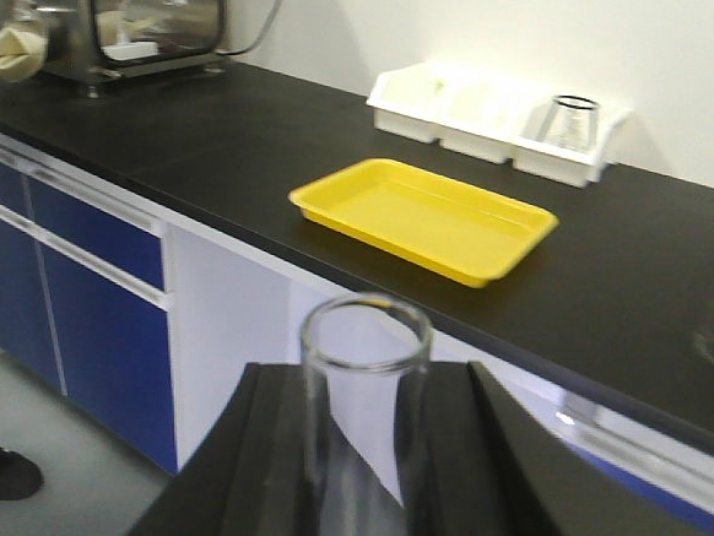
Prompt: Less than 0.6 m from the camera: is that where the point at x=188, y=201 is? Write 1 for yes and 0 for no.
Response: 0

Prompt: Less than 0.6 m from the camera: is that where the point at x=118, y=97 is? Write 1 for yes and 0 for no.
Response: 0

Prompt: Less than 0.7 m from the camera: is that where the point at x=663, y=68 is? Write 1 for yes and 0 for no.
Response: 0

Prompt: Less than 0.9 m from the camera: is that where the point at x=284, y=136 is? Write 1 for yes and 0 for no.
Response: 0

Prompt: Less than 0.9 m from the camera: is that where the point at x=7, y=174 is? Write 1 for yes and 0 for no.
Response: 0

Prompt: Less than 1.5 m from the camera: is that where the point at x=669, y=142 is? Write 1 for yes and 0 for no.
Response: 1

